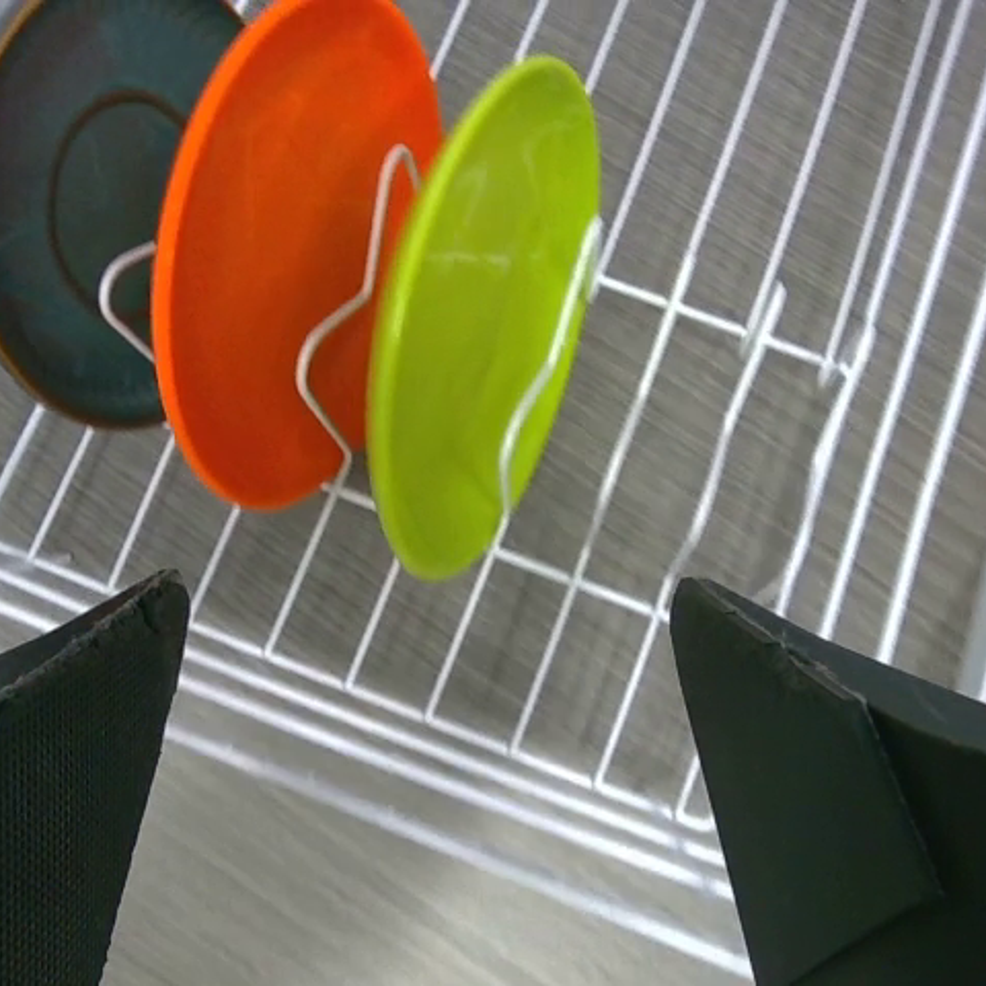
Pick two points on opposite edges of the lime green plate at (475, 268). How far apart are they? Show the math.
Physical span: about 13.5 cm
Edges: (412, 574), (551, 56)
Span in pixels = sqrt((551 - 412)^2 + (574 - 56)^2) = 536 px
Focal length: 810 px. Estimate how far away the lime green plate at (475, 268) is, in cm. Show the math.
Depth = focal length * physical span / span in pixels = 810 * 13.5 / 536 = 20.4 cm
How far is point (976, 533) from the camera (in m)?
0.310
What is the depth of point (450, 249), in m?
0.188
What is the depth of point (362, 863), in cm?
28.4
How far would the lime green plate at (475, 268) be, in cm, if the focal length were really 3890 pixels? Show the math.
Depth = focal length * physical span / span in pixels = 3890 * 13.5 / 536 = 98.0 cm
